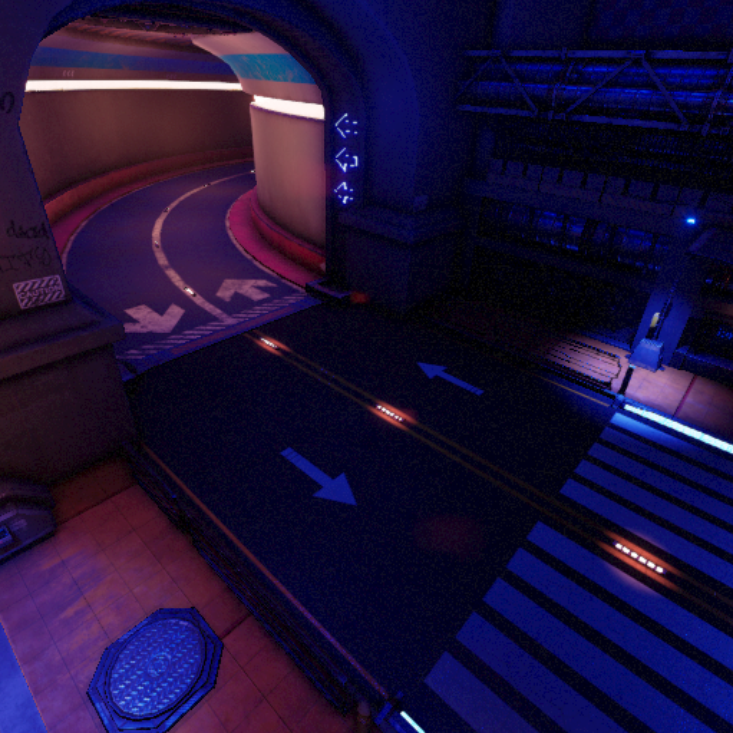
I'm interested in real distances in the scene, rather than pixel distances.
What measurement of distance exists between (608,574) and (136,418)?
13.9 meters

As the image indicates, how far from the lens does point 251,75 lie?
2452cm

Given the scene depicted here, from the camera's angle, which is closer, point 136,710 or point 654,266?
point 136,710

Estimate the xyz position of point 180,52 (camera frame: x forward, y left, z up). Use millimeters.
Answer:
(43317, 17844, 30167)

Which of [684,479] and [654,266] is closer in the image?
[684,479]

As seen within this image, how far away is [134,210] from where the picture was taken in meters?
35.6

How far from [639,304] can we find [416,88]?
12.5 meters

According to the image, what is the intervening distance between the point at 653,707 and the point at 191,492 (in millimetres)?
10955

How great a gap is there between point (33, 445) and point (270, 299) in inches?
509

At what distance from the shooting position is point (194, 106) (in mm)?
50473

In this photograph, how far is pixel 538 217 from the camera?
19.8 meters

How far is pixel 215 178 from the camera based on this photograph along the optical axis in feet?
155

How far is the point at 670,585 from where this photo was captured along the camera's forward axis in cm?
1047

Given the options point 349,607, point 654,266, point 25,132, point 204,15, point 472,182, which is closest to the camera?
point 349,607

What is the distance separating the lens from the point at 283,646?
8.96 m

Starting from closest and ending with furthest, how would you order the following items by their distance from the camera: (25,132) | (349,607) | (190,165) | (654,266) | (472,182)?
(349,607), (654,266), (472,182), (25,132), (190,165)

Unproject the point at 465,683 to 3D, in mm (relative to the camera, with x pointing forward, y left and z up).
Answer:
(8737, -1852, -5880)

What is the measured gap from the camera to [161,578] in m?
10.1

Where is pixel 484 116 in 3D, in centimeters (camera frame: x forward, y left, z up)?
(1942, -513, 1089)

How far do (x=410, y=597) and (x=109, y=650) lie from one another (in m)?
5.86

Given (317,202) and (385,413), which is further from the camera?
(317,202)

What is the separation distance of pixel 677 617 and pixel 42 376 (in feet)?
49.7

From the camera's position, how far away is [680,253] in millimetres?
16408
